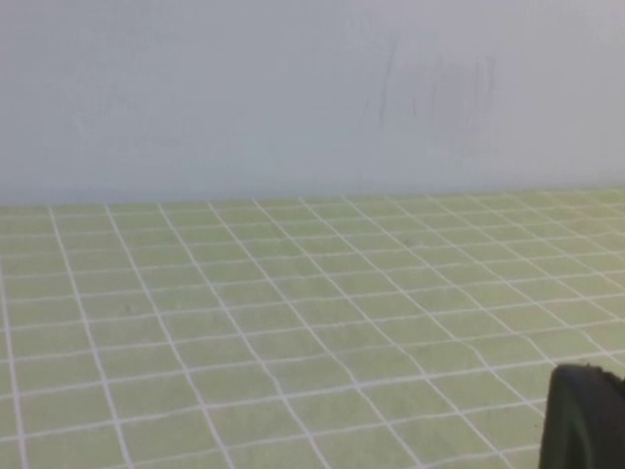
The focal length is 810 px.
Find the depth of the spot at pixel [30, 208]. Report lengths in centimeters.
87.7
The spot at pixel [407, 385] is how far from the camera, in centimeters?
57.4
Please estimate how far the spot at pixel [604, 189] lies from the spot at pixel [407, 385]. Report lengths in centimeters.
64.3
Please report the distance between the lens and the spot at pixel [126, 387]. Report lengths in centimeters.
54.8
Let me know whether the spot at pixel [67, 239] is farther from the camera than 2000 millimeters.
no
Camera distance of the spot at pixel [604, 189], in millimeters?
1103
